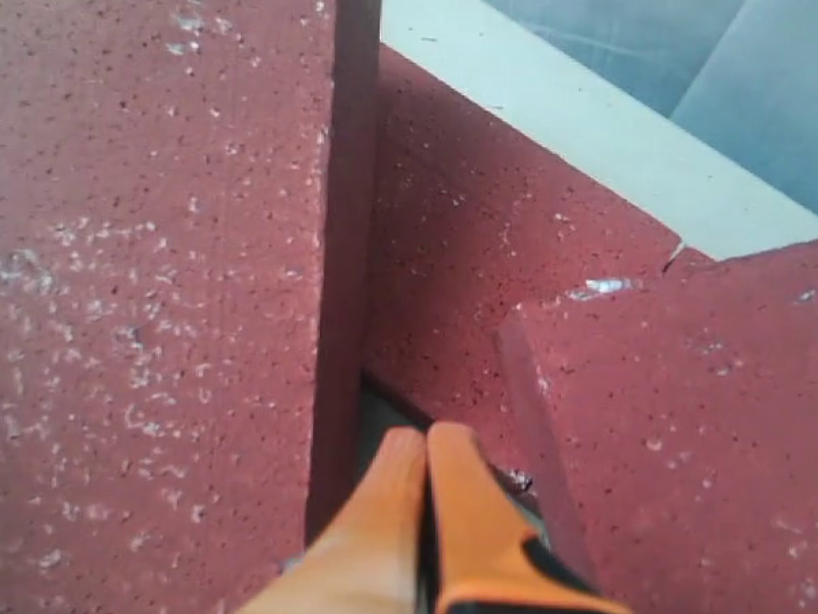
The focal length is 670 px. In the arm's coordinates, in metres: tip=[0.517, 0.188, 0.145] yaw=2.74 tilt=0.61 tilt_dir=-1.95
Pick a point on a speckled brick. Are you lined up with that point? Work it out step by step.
Speckled brick: at (700, 409)
Going straight down, the gripper lands at: (429, 475)
Gap right in the picture: about 0.076 m
Gap up in the picture: about 0.019 m
Picture right, in the arm's axes = (cos(yaw), sin(yaw)) = (cos(2.74), sin(2.74)) = (-0.920, 0.391)
Picture up, in the arm's axes = (-sin(yaw), cos(yaw)) = (-0.391, -0.920)
Move = gap right * picture right + gap up * picture up = 0.076 * (-0.920, 0.391) + 0.019 * (-0.391, -0.920) = (-0.077, 0.012) m
Goal = tip + move = (0.517, 0.188) + (-0.077, 0.012) = (0.440, 0.200) m
Distance to move = sqrt((-0.077)^2 + 0.012^2) = 0.078 m
Lined up (within 0.02 m)? 0.078 >= 0.02, so no
